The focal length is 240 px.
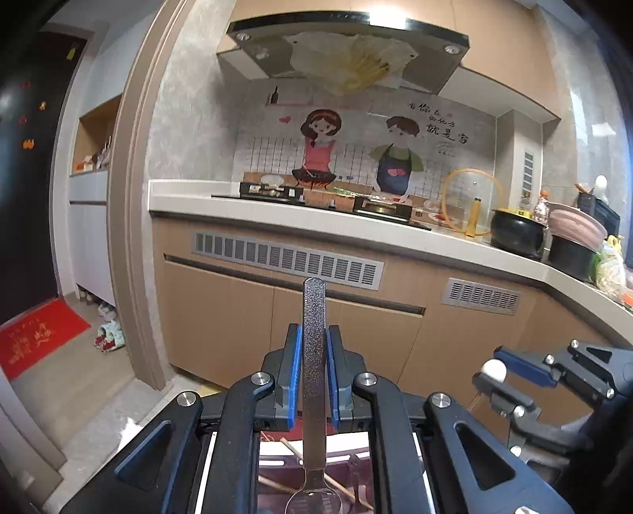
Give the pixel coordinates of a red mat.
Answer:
(36,336)

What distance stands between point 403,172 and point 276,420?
3.957 ft

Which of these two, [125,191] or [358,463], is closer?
[358,463]

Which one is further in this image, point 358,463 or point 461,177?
point 461,177

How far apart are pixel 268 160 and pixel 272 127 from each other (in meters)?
0.184

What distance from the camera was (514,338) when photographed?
23.86 inches

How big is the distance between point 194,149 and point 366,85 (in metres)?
0.810

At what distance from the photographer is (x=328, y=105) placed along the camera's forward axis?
1.033 m

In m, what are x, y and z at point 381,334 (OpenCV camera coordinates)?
(0.197, 0.194, 0.687)

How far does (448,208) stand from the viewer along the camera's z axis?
1052mm

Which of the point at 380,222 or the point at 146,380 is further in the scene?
the point at 146,380

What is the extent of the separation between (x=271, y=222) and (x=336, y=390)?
59.4cm

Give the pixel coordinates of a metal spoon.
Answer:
[313,308]

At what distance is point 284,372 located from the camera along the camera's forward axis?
0.082 meters

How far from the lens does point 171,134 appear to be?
0.691 metres

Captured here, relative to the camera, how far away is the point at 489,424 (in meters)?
0.620

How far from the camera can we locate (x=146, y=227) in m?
0.712

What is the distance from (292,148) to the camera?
1.133 metres

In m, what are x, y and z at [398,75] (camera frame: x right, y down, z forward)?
(0.378, -0.882, 0.802)

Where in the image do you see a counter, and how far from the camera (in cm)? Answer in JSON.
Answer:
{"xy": [356, 229], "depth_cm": 59.5}
